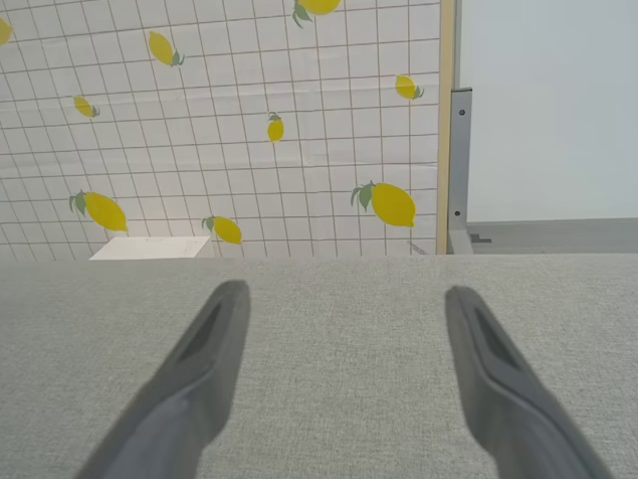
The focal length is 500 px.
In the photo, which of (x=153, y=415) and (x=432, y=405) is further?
(x=432, y=405)

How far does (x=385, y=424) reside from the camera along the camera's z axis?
26.0 cm

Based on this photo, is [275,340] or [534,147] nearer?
[275,340]

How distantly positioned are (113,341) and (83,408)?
0.214 feet

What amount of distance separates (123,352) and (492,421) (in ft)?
1.017

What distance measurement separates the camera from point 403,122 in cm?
86.8

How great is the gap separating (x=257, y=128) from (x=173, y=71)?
17.6 centimetres

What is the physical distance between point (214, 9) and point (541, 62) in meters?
0.597

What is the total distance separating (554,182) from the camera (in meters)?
1.028

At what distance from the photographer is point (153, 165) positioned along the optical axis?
987 millimetres

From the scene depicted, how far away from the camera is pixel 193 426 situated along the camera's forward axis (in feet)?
0.254

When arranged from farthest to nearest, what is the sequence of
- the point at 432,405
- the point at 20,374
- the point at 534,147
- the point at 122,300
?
the point at 534,147 > the point at 122,300 > the point at 20,374 > the point at 432,405

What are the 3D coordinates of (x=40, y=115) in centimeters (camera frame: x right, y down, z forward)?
(-53.7, -24.1, 97.3)

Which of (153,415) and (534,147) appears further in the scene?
(534,147)

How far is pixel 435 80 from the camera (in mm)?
829

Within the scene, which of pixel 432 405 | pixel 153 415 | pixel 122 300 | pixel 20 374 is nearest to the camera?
pixel 153 415

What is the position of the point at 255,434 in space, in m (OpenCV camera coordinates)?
(-0.033, 0.104, 0.264)

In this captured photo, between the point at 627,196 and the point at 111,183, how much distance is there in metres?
1.065

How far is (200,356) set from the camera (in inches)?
3.36

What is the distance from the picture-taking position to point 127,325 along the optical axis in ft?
1.218

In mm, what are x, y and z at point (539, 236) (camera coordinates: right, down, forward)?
(492, -6, 1096)

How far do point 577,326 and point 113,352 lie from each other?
12.28 inches

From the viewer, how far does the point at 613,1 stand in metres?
0.859
